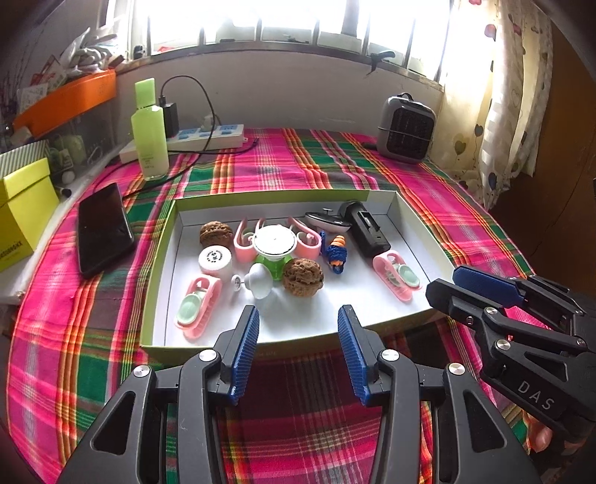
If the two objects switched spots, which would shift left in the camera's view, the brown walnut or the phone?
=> the brown walnut
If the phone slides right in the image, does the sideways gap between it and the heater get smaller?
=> yes
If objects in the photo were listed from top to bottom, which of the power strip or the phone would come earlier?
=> the power strip
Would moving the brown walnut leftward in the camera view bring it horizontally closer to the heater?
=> no
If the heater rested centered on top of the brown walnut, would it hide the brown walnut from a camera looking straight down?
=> yes
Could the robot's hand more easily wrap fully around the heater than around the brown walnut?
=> no
